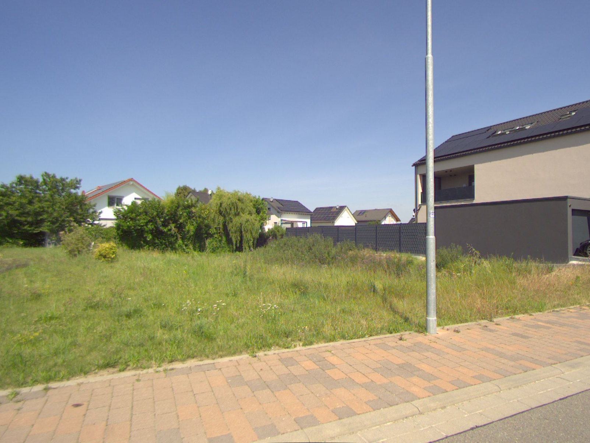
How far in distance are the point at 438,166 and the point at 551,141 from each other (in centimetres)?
750

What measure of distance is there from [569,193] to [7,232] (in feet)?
139

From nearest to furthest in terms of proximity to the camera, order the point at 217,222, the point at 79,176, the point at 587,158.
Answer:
the point at 587,158, the point at 79,176, the point at 217,222

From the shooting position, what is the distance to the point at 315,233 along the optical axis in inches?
1249

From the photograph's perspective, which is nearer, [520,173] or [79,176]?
[520,173]

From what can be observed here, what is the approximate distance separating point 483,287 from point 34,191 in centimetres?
3569

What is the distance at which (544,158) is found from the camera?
64.3 feet

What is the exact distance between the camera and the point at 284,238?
36.1 metres

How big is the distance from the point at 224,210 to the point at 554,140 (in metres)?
30.1

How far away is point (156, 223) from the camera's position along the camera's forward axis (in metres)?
36.1

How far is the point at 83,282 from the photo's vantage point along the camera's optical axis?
344 inches

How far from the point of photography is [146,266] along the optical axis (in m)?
11.0

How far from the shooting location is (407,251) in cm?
2449

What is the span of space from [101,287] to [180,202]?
32.2m

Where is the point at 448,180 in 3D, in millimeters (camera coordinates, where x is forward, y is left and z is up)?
(28240, -12219, 3135)

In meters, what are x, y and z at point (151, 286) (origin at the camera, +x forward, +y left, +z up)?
(8.03, 3.09, -1.35)

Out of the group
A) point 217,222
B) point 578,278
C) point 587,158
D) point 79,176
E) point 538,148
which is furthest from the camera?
point 217,222

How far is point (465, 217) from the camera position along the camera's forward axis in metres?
21.1

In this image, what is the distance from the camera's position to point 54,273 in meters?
10.2

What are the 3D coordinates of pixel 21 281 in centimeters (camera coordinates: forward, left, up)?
(885, 638, -134)

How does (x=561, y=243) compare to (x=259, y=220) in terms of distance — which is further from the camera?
(x=259, y=220)

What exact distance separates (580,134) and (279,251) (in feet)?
70.3

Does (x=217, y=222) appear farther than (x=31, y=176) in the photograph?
Yes
